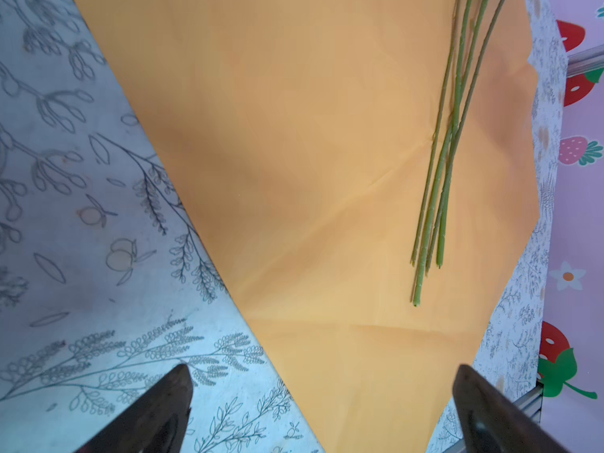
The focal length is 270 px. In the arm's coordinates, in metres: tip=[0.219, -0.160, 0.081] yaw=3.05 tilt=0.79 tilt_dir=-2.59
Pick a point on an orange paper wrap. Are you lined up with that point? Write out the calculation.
Orange paper wrap: pixel (280, 77)
Where the gripper would land if it went straight down: (239, 319)
Offset right in the image ≈ 0.023 m
Offset up in the image ≈ 0.131 m
Image right, in the arm's axes = (cos(yaw), sin(yaw)) = (cos(3.05), sin(3.05)) = (-0.996, 0.091)
Image up, in the arm's axes = (-sin(yaw), cos(yaw)) = (-0.091, -0.996)
Move = offset right × image right + offset up × image up = 0.023 × (-0.996, 0.091) + 0.131 × (-0.091, -0.996) = (-0.035, -0.128) m
New position = tip + move = (0.219, -0.160) + (-0.035, -0.128) = (0.184, -0.288) m
Distance to move = √((-0.035)² + (-0.128)²) = 0.133 m
Lined up (within 0.02 m)? 0.133 ≥ 0.02, so no
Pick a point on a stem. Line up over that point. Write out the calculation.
Stem: pixel (450, 57)
Where the gripper would land if it went straight down: (239, 319)
Offset right in the image ≈ 0.222 m
Offset up in the image ≈ 0.209 m
Image right, in the arm's axes = (cos(yaw), sin(yaw)) = (cos(3.05), sin(3.05)) = (-0.996, 0.091)
Image up, in the arm's axes = (-sin(yaw), cos(yaw)) = (-0.091, -0.996)
Move = offset right × image right + offset up × image up = 0.222 × (-0.996, 0.091) + 0.209 × (-0.091, -0.996) = (-0.240, -0.188) m
New position = tip + move = (0.219, -0.160) + (-0.240, -0.188) = (-0.021, -0.348) m
Distance to move = √((-0.240)² + (-0.188)²) = 0.305 m
Lined up before the move (within 0.02 m)? 0.305 ≥ 0.02, so no
